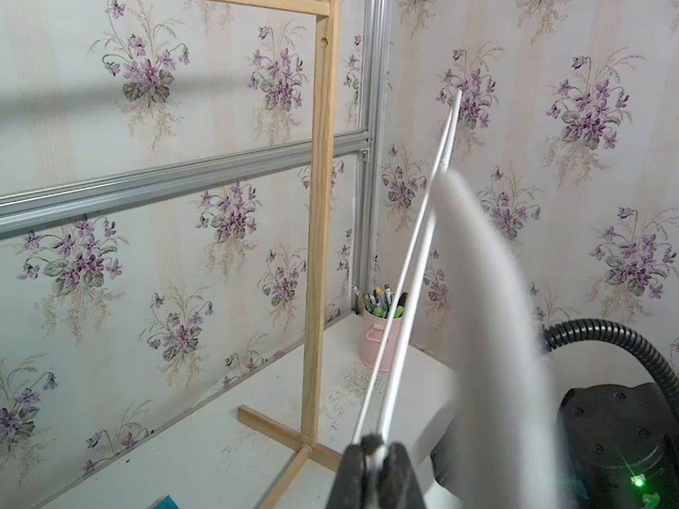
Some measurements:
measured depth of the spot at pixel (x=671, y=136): 55.8 cm
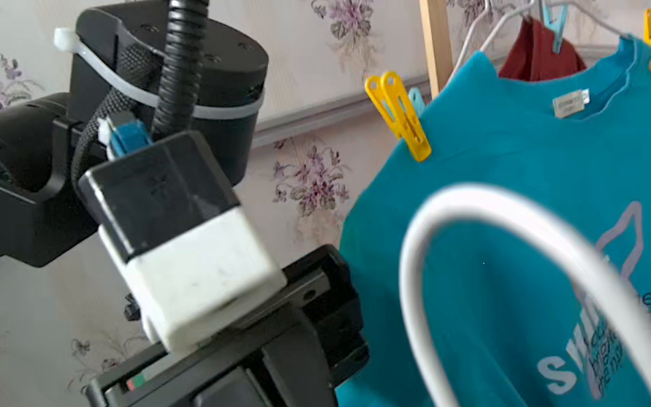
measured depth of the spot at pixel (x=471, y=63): 32.3 cm
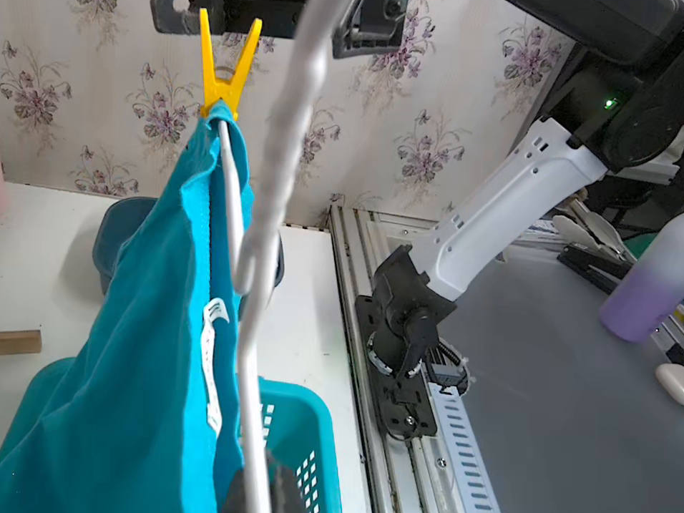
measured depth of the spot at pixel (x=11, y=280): 56.7 cm
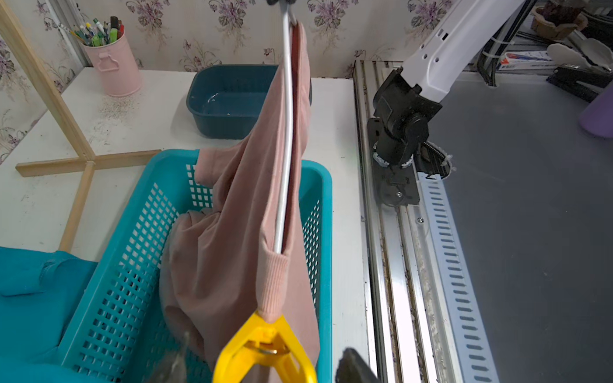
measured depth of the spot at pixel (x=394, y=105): 46.9 cm
